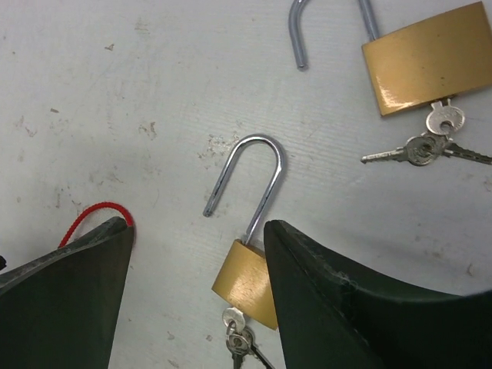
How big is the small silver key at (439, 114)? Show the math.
True size ≈ 2.1 cm
Edges: (431, 106), (456, 131)
Size in pixels = √((456 - 431)² + (131 - 106)²) = 35 px
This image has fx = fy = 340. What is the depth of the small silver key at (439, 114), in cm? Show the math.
Distance from the camera = focal length · true size / size in pixels = 340 · 2.1 / 35 = 20.4 cm
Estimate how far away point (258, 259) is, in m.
0.246
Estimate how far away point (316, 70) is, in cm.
24.6
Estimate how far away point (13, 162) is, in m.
0.380
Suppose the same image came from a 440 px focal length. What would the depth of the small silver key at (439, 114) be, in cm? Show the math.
Distance from the camera = focal length · true size / size in pixels = 440 · 2.1 / 35 = 26.4 cm
